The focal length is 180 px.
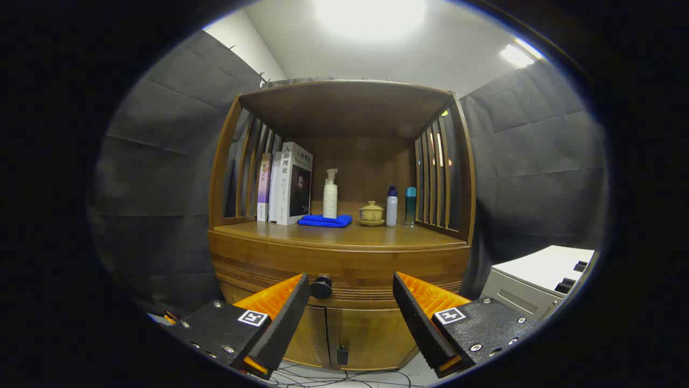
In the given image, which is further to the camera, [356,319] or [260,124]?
[260,124]

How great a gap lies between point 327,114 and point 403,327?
64.5 centimetres

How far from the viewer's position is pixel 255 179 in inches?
18.89

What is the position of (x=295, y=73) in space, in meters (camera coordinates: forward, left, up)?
(1.478, 0.647, 1.754)

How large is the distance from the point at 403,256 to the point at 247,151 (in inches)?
19.87

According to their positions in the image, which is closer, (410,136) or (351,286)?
(351,286)

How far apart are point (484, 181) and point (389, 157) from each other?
816mm

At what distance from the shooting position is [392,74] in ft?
3.887

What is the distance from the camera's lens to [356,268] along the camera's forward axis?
26.6cm

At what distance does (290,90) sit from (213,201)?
1.107 feet

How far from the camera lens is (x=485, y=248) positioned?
843 millimetres

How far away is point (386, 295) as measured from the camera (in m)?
0.260

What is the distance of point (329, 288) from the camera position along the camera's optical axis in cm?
23.4

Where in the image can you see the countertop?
[345, 237]

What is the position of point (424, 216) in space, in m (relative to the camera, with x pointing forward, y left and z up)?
(0.532, -0.244, -0.057)

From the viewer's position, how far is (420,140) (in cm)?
60.4

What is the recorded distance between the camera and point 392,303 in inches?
10.11

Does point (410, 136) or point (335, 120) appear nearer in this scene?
point (335, 120)
